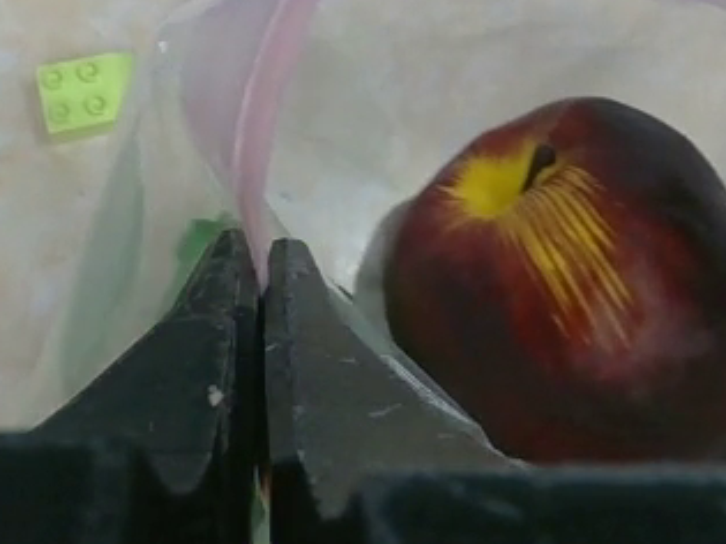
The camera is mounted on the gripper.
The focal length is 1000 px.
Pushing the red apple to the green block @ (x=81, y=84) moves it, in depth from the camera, farther
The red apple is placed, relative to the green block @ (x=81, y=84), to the right in this shot.
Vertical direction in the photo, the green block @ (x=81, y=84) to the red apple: down.
